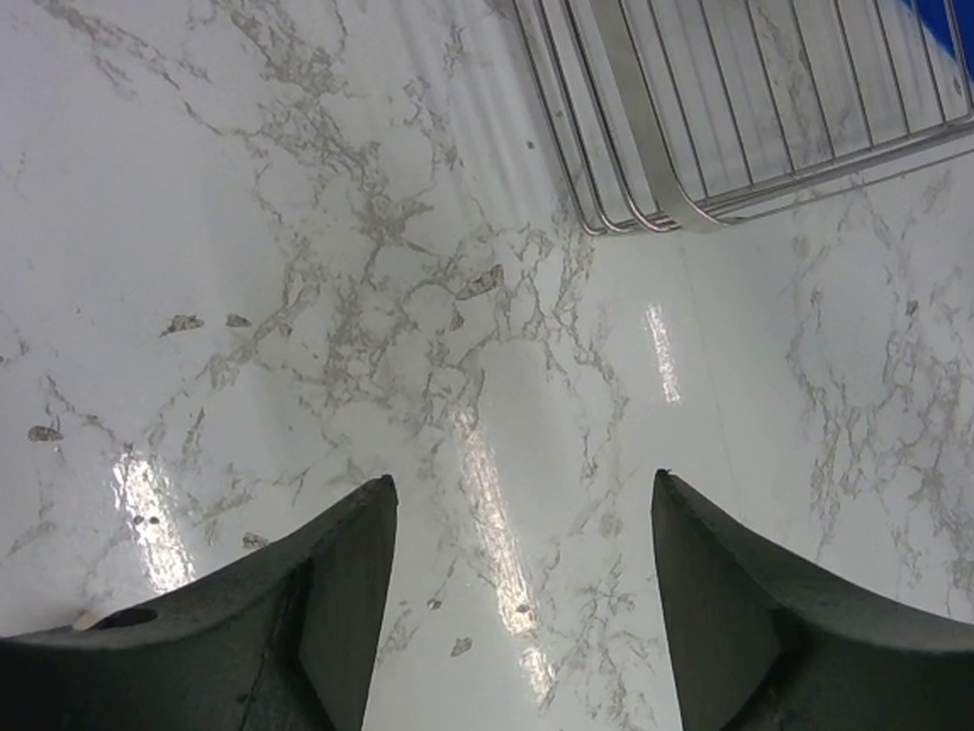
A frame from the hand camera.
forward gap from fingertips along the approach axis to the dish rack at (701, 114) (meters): 0.264
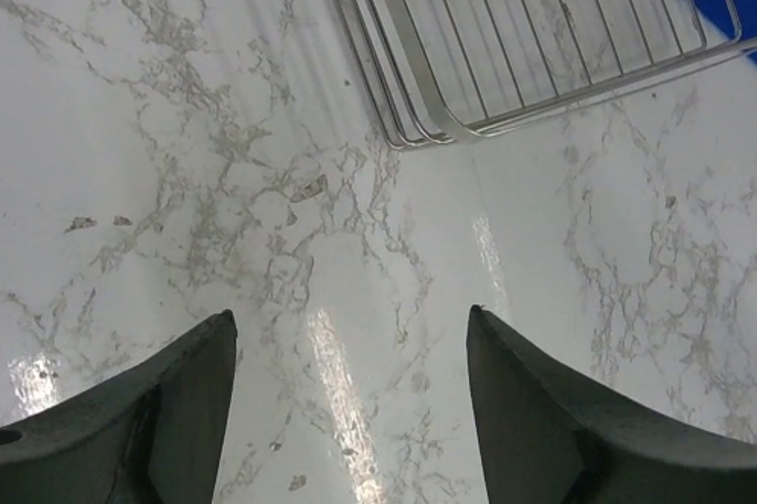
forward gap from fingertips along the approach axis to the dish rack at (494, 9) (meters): 0.308
